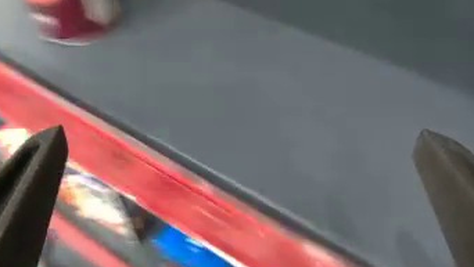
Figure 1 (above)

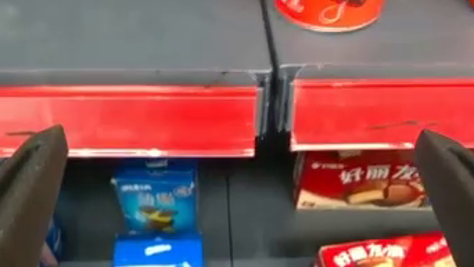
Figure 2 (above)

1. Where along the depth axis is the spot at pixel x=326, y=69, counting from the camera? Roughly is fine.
24 cm
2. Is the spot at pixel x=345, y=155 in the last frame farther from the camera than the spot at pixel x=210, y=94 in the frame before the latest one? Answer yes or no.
Yes
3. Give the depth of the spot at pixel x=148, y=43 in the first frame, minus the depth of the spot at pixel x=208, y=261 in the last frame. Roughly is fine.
-27 cm
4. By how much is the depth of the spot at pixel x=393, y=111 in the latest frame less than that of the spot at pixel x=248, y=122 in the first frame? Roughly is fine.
4 cm
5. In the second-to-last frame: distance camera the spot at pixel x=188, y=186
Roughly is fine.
27 cm
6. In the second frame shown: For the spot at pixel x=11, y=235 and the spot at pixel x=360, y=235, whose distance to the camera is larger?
The spot at pixel x=360, y=235
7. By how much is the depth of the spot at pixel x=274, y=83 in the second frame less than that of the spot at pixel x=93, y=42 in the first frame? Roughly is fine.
8 cm
